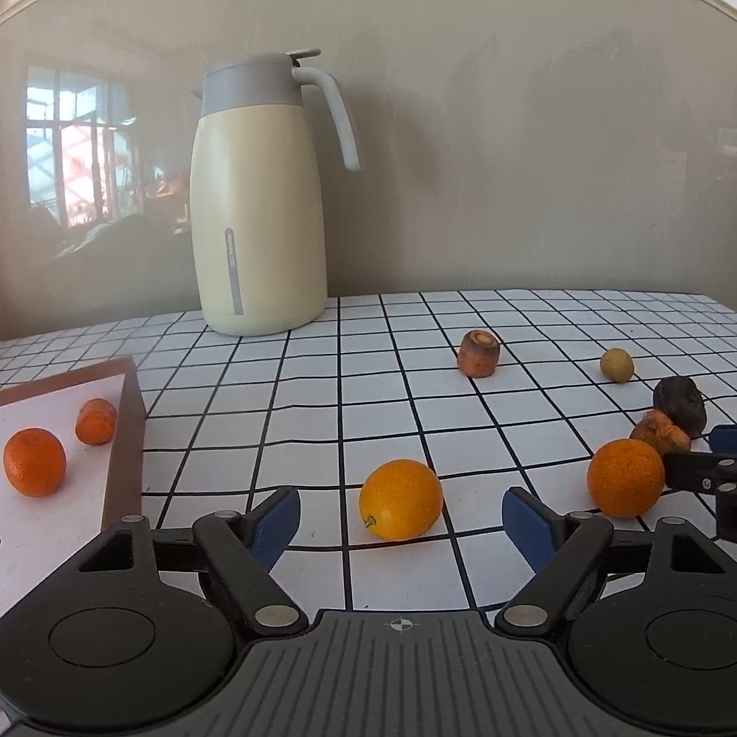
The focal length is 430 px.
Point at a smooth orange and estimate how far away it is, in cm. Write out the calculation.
Location: (400, 498)
Edge pixels: (361, 519), (440, 482)
Apparent size = √((440 - 361)² + (519 - 482)²) = 87 px
Actual size ≈ 3.6 cm
Depth = focal length × actual size / apparent size = 430 × 3.6 / 87 = 17.8 cm
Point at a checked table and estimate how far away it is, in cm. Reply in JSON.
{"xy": [346, 363], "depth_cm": 32.9}
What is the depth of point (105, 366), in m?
0.231
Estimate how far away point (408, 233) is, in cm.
48.7
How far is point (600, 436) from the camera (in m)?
0.240
